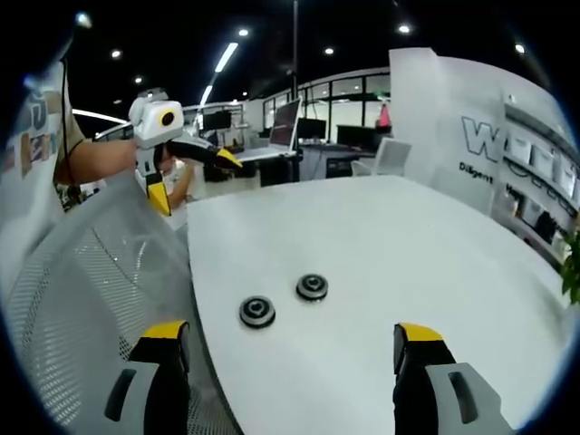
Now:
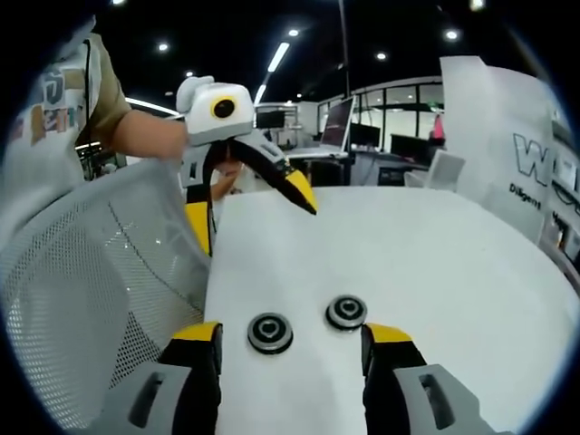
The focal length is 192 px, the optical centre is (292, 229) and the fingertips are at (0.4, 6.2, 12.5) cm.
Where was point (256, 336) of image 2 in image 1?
[247, 314]
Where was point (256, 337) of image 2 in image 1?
[247, 315]
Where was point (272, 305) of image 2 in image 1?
[252, 289]
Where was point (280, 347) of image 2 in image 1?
[267, 321]
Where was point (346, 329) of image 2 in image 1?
[315, 299]
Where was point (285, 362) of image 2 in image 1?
[273, 333]
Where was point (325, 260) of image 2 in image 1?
[287, 248]
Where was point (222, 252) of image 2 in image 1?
[197, 252]
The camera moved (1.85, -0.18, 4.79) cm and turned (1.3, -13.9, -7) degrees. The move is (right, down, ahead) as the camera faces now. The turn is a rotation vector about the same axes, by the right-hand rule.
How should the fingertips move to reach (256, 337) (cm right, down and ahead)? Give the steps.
Same point in image 1: (247, 315)
Lens distortion: too large to triangulate
Depth by eye ≈ 15.5 cm
Right of the camera ≈ -3.3 cm
Down from the camera ≈ 9.9 cm
Offset = (right, down, depth) - fingertips = (-3.3, 9.9, 15.5) - (0.4, 6.2, 12.5) = (-3.7, 3.7, 3.0) cm
Between the fingers? no
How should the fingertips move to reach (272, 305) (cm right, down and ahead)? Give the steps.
Same point in image 1: (252, 289)
Lens distortion: too large to triangulate
Depth by eye ≈ 21.1 cm
Right of the camera ≈ -2.3 cm
Down from the camera ≈ 8.9 cm
Offset = (right, down, depth) - fingertips = (-2.3, 8.9, 21.1) - (0.4, 6.2, 12.5) = (-2.7, 2.7, 8.6) cm
Between the fingers? no
